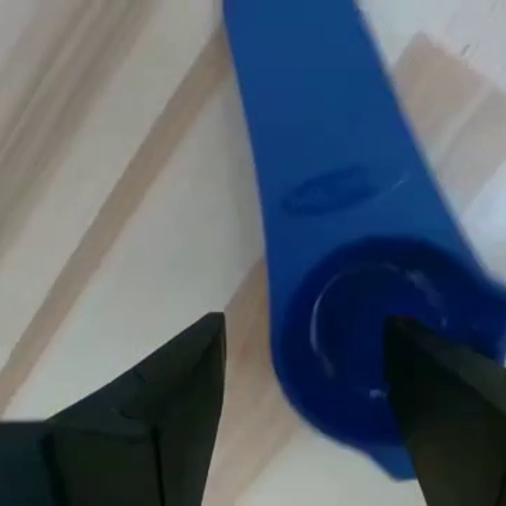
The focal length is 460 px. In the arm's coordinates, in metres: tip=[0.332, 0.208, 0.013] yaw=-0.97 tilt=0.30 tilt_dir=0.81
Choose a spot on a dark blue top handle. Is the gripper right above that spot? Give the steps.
Dark blue top handle: pixel (371, 259)
Where the gripper would land: (304, 323)
Offset right in the picture ≈ 0.017 m
Offset up in the picture ≈ 0.018 m
Picture right, in the arm's axes = (cos(yaw), sin(yaw)) = (cos(-0.97), sin(-0.97)) = (0.565, -0.825)
Picture up, in the arm's axes = (-sin(yaw), cos(yaw)) = (0.825, 0.565)
Move = offset right × picture right + offset up × picture up = 0.017 × (0.565, -0.825) + 0.018 × (0.825, 0.565) = (0.024, -0.004) m
New position = tip + move = (0.332, 0.208) + (0.024, -0.004) = (0.356, 0.204) m
Length of the move = √(0.024² + (-0.004)²) = 0.024 m
Lined up (within 0.02 m)? 0.024 ≥ 0.02, so no
